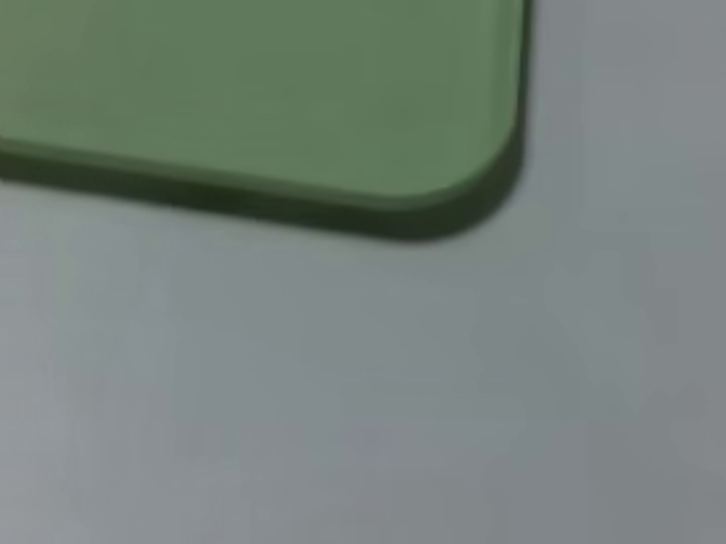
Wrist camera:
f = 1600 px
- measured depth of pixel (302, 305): 38.8 centimeters
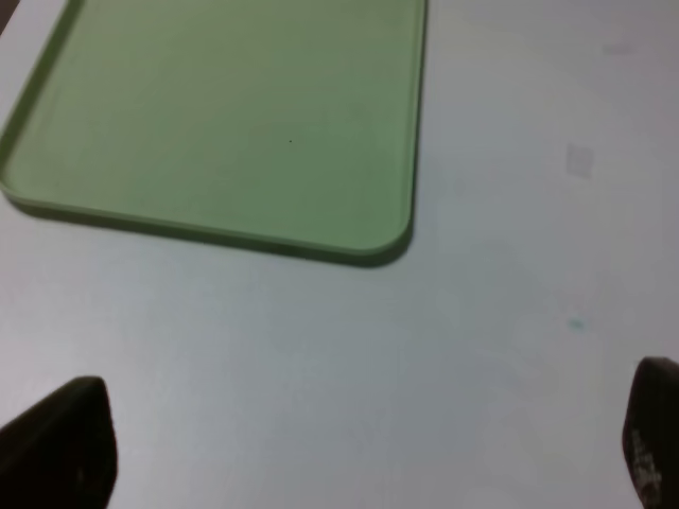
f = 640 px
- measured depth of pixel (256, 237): 39.9 centimeters
